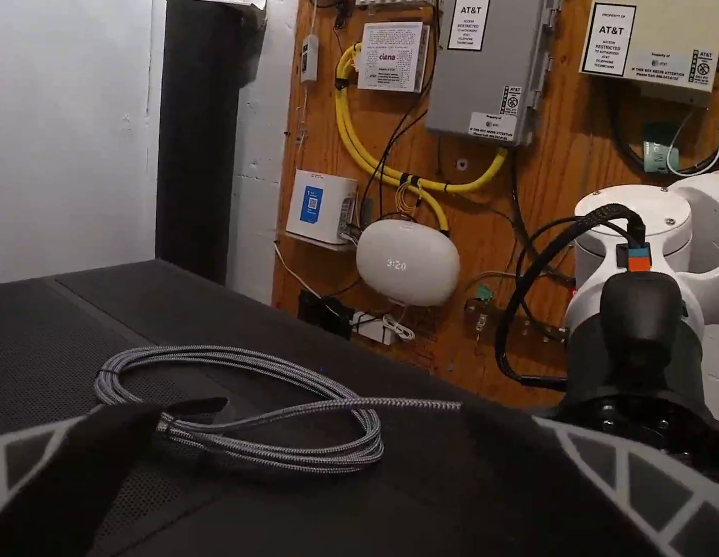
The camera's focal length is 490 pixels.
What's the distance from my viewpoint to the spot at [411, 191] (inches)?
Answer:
around 52.5 in
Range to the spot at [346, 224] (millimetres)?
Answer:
around 1417 mm
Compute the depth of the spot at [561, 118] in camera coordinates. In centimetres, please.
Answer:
around 108.9 cm
